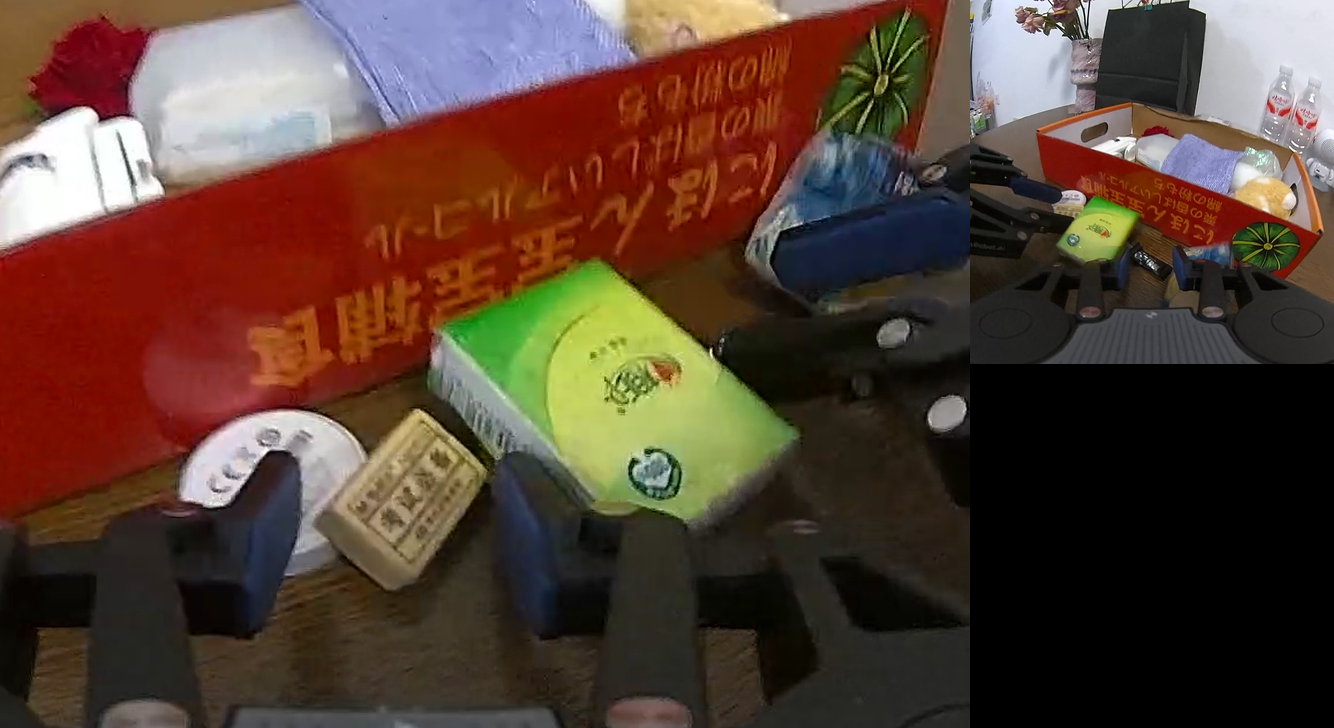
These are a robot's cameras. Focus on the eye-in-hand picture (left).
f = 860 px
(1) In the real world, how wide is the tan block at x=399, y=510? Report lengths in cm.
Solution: 2.2
